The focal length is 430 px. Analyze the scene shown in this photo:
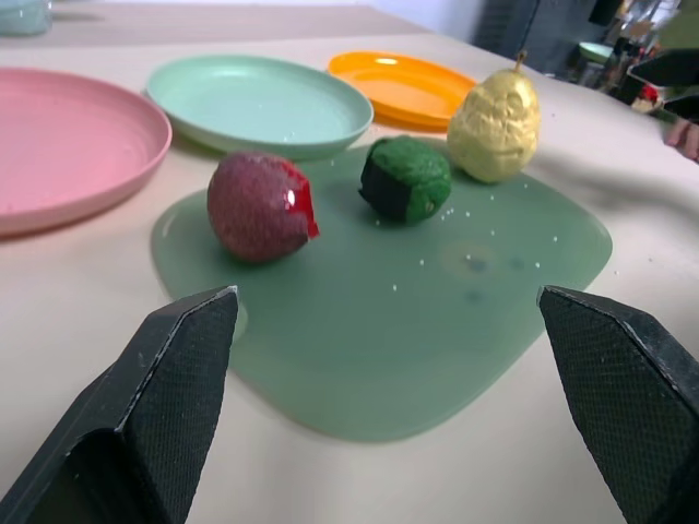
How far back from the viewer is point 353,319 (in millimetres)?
219

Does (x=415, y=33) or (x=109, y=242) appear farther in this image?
(x=415, y=33)

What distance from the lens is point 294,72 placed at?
1.475 ft

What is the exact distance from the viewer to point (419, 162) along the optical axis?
262mm

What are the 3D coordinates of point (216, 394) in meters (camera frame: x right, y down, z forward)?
(-0.026, 0.026, 0.086)

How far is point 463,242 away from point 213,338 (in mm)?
229

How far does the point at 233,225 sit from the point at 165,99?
0.213 m

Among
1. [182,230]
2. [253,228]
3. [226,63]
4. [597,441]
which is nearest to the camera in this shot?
[597,441]

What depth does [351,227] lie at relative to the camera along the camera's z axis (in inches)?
10.97

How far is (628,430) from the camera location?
0.070 metres

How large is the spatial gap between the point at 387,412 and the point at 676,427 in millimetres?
131

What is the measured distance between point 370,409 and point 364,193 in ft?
0.485

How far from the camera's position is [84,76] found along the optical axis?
332mm

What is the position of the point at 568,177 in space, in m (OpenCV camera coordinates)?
(0.211, -0.083, 0.412)

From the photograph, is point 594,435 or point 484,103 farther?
point 484,103

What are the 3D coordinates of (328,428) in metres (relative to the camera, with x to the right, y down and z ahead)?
(-0.008, 0.066, 0.171)

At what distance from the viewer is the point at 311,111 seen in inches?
16.31

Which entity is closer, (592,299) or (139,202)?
(592,299)

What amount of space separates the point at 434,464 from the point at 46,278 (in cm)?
19.7

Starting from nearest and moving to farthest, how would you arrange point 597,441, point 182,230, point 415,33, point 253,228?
point 597,441, point 253,228, point 182,230, point 415,33

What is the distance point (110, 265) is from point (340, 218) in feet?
0.448

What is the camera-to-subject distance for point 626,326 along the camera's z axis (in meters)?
0.072

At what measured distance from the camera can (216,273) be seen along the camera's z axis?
22.6 cm
